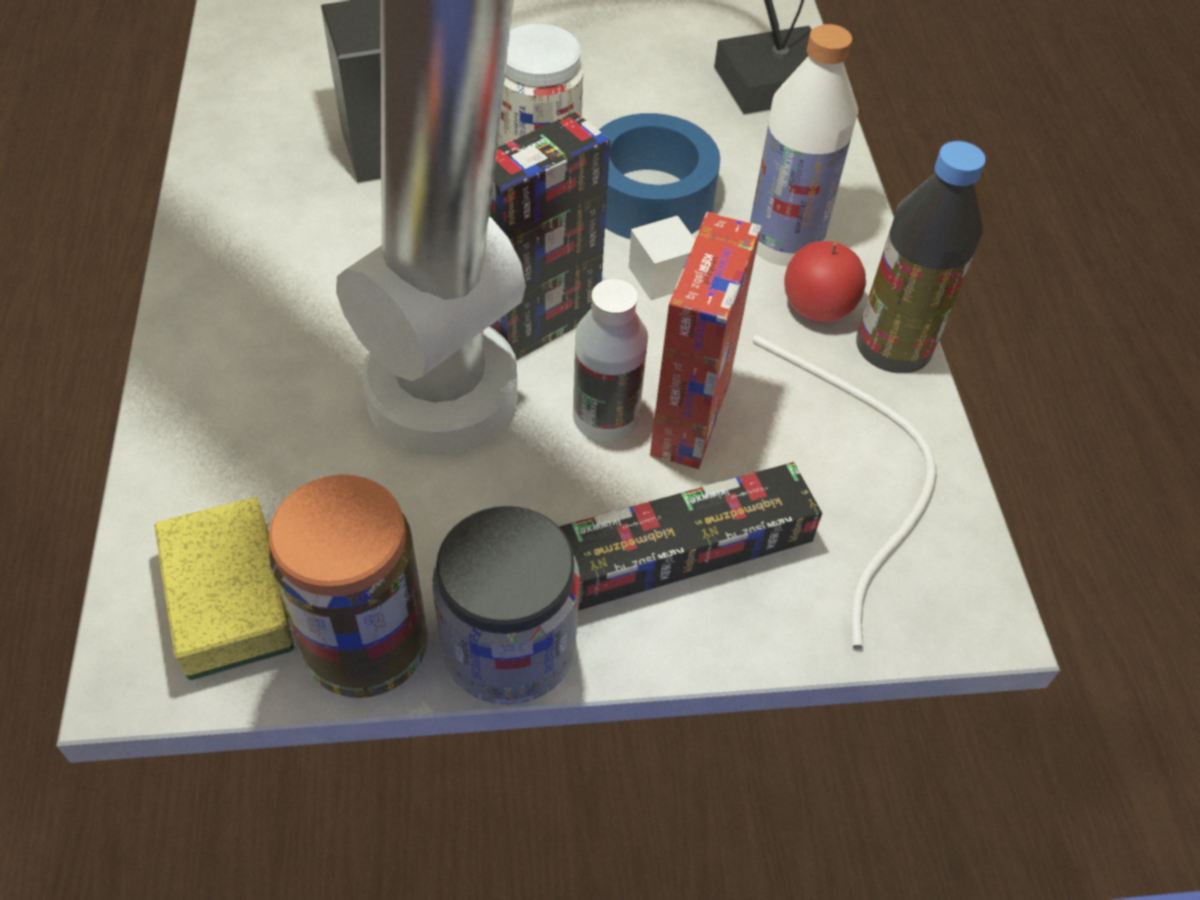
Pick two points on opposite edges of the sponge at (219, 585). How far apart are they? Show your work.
Actual size ≈ 10.7 cm
Endpoints: (202, 510), (238, 666)
Size in pixels = √((238 − 202)² + (666 − 510)²) = 160 px
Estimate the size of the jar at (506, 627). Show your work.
Actual size ≈ 12.6 cm
Endpoints: (506, 506), (506, 704)
Size in pixels = 704 − 506 = 198 px
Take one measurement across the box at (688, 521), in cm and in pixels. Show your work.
Actual size ≈ 5.6 cm
Endpoints: (681, 493), (703, 573)
Size in pixels = √((703 − 681)² + (573 − 493)²) = 83 px
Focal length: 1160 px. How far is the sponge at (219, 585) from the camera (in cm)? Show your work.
Distance = focal length × actual size / size in pixels = 1160 × 10.7 / 160 = 77.6 cm
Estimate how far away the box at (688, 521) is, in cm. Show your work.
Distance = focal length × actual size / size in pixels = 1160 × 5.6 / 83 = 78.3 cm
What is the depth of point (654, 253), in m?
0.921
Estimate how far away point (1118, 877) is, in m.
1.619
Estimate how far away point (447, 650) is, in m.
0.706
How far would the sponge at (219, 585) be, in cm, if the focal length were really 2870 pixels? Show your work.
Distance = focal length × actual size / size in pixels = 2870 × 10.7 / 160 = 191.9 cm
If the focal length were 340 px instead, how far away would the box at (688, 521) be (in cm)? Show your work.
Distance = focal length × actual size / size in pixels = 340 × 5.6 / 83 = 22.9 cm
